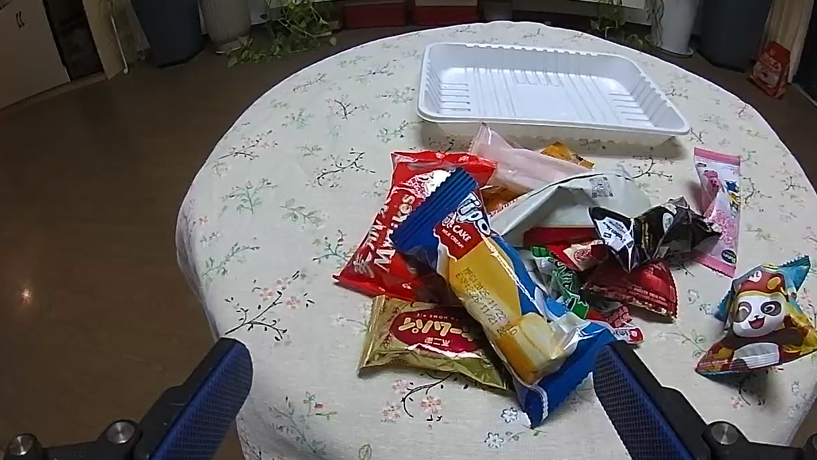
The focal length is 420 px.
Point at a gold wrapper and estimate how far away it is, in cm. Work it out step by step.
Position in the image: (428, 336)
Endpoints: (435, 371), (445, 306)
Apparent size = √((445 − 435)² + (371 − 306)²) = 66 px
Actual size ≈ 4.2 cm
Distance from the camera = focal length × actual size ÷ apparent size = 420 × 4.2 ÷ 66 = 26.7 cm
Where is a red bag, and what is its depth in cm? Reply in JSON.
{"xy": [376, 270], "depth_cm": 28.6}
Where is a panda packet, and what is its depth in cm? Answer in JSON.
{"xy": [768, 330], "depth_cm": 19.0}
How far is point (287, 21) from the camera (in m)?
2.09
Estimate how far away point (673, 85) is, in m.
0.55
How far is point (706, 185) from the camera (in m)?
0.33
